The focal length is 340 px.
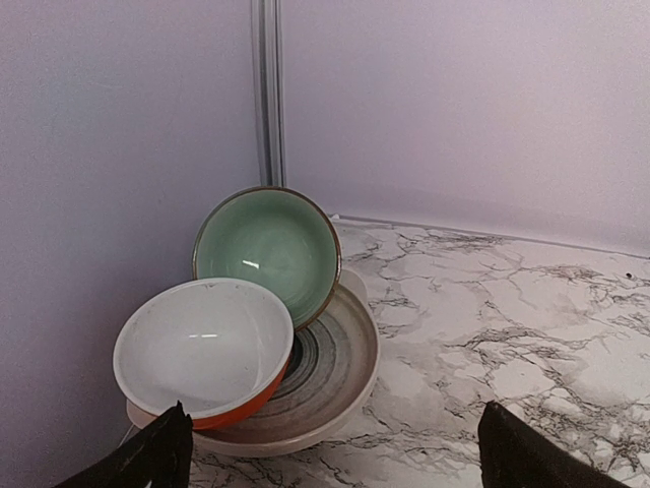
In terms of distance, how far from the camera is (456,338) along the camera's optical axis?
28.3 cm

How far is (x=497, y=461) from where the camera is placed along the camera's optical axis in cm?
7.8

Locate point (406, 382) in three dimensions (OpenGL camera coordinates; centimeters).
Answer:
(5.8, -10.1, -24.5)

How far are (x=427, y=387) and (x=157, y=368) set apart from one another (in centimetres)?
19.6

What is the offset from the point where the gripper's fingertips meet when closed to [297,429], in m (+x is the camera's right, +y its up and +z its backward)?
(-0.022, -0.057, -0.099)

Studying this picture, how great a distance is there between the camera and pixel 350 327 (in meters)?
0.278

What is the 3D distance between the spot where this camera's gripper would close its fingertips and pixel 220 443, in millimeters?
120

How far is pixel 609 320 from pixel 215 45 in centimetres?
52.1

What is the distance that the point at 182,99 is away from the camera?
0.914 feet

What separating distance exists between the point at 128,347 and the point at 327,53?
39.8 cm

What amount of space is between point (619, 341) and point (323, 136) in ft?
1.443

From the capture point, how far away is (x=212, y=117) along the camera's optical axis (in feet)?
1.099

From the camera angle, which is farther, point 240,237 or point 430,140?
point 430,140

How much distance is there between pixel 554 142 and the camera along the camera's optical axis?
0.381 metres

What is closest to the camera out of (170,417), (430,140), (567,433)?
(170,417)

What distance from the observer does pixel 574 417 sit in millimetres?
199

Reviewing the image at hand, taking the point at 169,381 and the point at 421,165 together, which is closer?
the point at 169,381

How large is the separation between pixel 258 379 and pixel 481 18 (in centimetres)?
45.5

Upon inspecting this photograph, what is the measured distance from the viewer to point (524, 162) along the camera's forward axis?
0.405 meters

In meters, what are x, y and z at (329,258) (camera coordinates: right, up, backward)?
(-0.001, -0.006, -0.266)

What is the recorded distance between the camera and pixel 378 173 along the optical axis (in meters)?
0.462

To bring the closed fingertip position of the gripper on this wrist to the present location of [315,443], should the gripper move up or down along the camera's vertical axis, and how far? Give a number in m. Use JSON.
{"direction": "down", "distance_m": 0.065}

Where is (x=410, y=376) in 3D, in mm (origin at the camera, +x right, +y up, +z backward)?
(62, -98, -250)

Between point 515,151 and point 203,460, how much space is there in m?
0.478

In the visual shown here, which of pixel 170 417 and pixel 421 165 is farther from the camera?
pixel 421 165

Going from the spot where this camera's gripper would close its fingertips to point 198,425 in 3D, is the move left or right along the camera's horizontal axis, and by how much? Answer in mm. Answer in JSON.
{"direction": "left", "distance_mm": 71}

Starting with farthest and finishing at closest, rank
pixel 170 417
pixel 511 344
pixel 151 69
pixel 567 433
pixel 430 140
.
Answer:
1. pixel 430 140
2. pixel 511 344
3. pixel 151 69
4. pixel 567 433
5. pixel 170 417
